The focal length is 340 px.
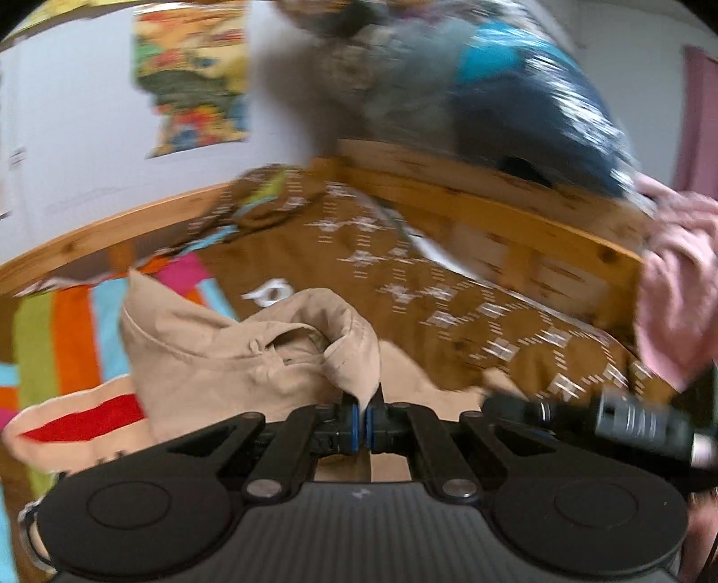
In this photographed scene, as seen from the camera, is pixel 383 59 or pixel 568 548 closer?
pixel 568 548

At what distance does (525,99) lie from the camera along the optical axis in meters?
0.357

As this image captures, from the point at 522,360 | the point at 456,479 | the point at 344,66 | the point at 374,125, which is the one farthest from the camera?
the point at 374,125

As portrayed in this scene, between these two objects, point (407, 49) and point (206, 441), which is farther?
point (407, 49)

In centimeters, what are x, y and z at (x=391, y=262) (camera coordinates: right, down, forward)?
(4.7, -8.1, 55.5)

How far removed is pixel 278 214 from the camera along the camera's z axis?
603 millimetres

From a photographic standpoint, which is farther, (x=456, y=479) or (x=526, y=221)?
(x=526, y=221)

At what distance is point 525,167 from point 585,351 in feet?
0.905

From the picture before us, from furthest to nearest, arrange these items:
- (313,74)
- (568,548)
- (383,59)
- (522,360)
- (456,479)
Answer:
(313,74) > (383,59) > (522,360) > (456,479) > (568,548)

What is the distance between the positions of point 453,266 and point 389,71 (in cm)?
35.9

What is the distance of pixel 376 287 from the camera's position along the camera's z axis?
0.532m

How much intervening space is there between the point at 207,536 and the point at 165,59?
0.790 m

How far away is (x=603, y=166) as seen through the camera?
332mm

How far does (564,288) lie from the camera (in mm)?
484

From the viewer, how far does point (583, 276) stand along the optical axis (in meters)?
0.449

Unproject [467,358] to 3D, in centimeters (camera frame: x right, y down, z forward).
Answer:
(13.2, 6.0, 41.0)

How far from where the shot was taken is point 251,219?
1.996 feet

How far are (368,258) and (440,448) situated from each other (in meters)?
0.503

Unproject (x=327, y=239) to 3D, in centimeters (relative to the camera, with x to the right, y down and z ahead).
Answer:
(-6.5, -12.8, 58.6)

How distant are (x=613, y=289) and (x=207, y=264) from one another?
2.258 ft

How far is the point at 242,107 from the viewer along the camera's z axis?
619mm

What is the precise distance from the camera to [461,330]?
0.441 metres

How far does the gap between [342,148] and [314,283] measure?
0.429 metres
